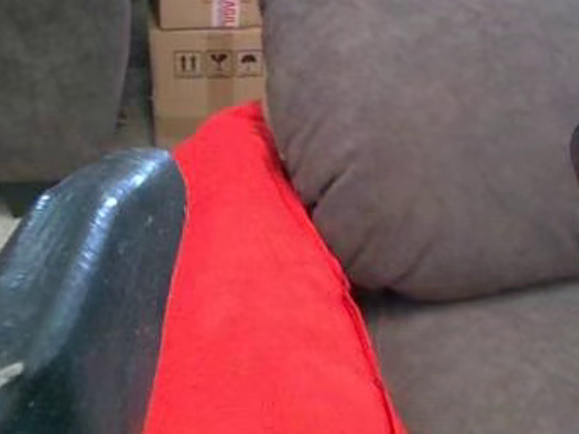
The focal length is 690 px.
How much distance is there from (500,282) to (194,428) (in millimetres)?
183

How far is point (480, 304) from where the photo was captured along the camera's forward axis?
36.7 cm

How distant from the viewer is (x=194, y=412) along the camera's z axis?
0.272 m

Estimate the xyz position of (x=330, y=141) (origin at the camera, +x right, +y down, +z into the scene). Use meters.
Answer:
(0.021, -0.040, 0.357)

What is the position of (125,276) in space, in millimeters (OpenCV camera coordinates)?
(-17, 6, 73)

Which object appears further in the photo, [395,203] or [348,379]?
[395,203]

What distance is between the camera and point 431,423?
0.322 metres

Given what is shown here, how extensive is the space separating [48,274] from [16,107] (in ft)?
3.046

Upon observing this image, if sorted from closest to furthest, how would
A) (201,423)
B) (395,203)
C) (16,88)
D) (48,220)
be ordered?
(48,220), (201,423), (395,203), (16,88)

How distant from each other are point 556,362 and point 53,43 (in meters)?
0.754

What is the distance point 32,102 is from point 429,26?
2.270ft

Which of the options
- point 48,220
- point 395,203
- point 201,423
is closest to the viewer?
point 48,220

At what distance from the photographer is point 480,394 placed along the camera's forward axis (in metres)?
0.323

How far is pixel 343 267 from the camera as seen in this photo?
0.370 metres

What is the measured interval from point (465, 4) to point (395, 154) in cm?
10.1

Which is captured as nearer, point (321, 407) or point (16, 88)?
point (321, 407)

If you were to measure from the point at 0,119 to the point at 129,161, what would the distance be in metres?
0.919

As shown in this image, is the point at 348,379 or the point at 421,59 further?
the point at 421,59

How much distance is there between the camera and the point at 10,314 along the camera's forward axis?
0.203 feet

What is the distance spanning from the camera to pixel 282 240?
0.345 meters

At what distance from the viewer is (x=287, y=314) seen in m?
0.306

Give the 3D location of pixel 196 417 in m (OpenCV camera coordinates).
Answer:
(-0.036, 0.077, 0.270)

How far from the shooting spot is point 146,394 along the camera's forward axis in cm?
8.1
